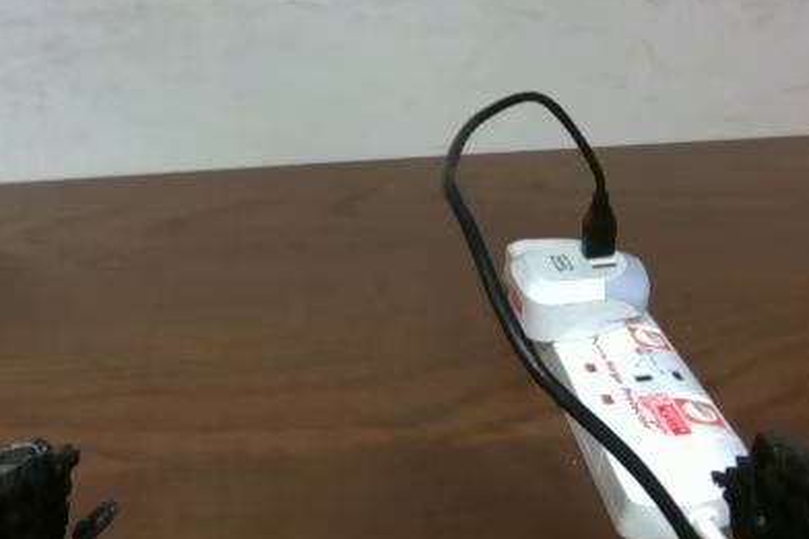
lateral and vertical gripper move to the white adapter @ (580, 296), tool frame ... right: 9.5 centimetres / down: 8.5 centimetres
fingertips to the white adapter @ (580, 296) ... 26.1 centimetres
